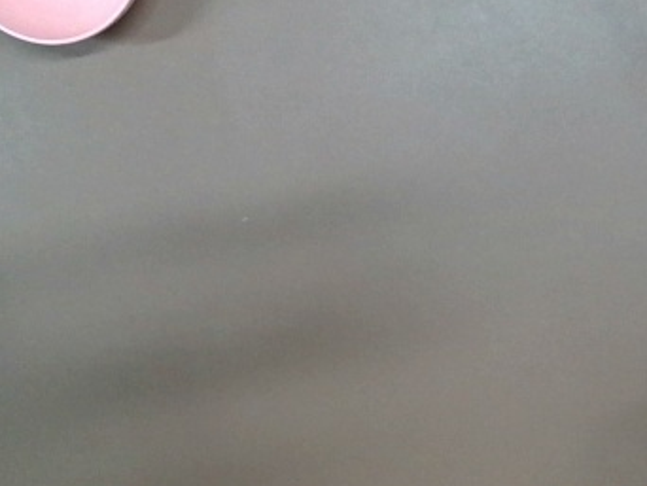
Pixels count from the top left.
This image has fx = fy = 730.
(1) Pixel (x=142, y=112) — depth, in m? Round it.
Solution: 0.59 m
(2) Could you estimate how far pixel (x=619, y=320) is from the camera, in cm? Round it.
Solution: 58 cm
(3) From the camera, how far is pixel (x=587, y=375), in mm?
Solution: 595 mm
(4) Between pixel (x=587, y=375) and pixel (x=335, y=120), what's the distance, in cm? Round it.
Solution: 30 cm
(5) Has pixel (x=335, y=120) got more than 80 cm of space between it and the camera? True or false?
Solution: false
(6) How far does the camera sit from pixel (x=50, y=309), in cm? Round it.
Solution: 63 cm
